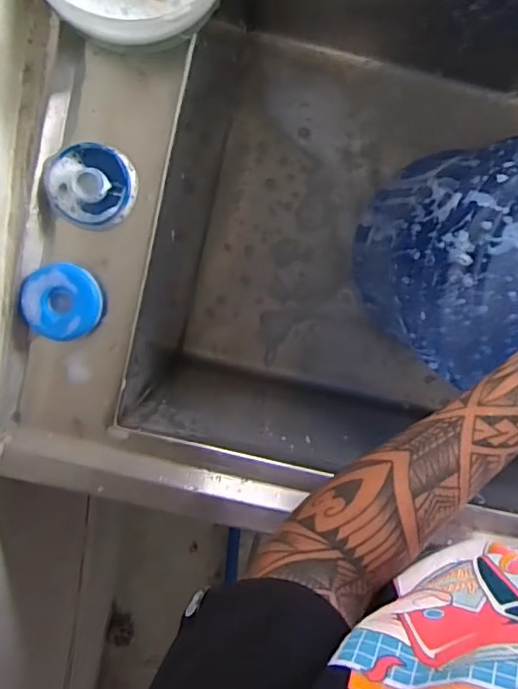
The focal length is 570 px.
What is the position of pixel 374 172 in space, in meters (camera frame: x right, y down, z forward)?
(0.156, -0.234, 0.768)

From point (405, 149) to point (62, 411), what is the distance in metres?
0.570

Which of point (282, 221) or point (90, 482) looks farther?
point (282, 221)

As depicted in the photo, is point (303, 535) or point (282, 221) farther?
point (282, 221)

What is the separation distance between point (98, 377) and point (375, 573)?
23.9 cm

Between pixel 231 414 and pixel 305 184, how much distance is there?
33.5 centimetres

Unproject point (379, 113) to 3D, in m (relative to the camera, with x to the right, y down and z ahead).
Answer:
(0.160, -0.309, 0.756)

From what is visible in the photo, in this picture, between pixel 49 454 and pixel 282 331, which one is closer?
pixel 49 454

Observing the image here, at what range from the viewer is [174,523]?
120.7 centimetres

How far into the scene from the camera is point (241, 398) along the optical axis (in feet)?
2.670

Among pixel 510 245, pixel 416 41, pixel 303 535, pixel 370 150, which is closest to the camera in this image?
pixel 303 535

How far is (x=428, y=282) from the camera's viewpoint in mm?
472

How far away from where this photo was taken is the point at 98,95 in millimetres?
413

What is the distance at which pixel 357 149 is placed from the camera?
2.511ft

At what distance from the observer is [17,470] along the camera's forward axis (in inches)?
16.78

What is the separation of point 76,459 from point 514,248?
36.1 cm

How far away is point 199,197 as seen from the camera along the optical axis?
74.4cm

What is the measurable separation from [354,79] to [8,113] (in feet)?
1.661

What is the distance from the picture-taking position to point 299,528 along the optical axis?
0.366m

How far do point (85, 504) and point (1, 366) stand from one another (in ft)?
1.289

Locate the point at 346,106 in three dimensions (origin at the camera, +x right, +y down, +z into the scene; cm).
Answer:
(11.7, -31.8, 75.6)

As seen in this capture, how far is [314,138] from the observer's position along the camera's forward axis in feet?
2.500

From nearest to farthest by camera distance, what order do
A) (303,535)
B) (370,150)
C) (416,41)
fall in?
(303,535) → (416,41) → (370,150)
